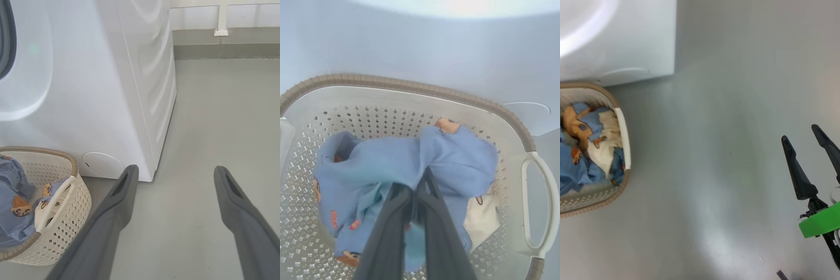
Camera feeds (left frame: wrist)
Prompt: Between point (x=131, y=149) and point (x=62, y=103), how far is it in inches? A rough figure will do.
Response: Somewhere around 6 inches.

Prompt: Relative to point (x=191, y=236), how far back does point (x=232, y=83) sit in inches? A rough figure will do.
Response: It's 12 inches farther away.

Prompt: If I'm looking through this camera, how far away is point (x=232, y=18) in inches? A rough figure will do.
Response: Its depth is about 32 inches.

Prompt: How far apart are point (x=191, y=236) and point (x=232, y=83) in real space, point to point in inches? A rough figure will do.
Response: Estimated: 23 inches.

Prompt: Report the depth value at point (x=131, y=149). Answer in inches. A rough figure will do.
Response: Roughly 15 inches from the viewpoint.

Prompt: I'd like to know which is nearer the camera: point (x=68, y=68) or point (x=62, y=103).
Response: Point (x=68, y=68) sits closer.

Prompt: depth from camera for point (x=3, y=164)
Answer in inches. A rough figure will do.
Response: Roughly 14 inches from the viewpoint.

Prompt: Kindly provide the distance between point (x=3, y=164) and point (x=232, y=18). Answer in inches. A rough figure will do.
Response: approx 40 inches

